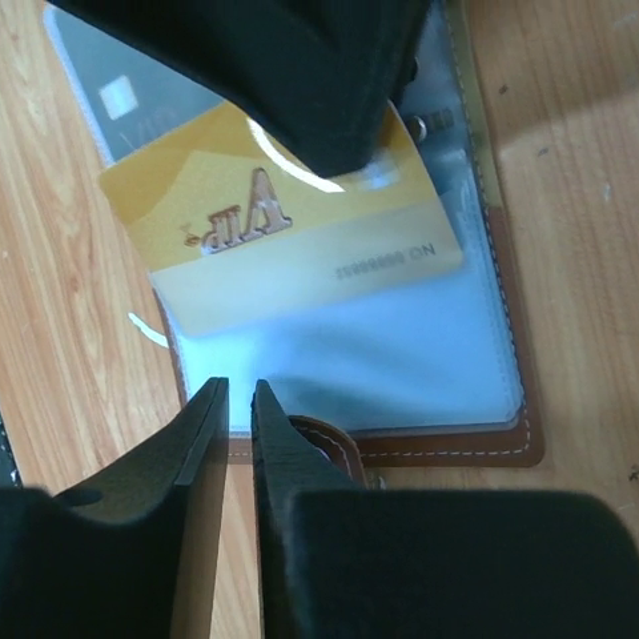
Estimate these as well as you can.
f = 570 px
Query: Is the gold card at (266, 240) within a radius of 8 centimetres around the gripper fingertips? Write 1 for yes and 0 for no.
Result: 1
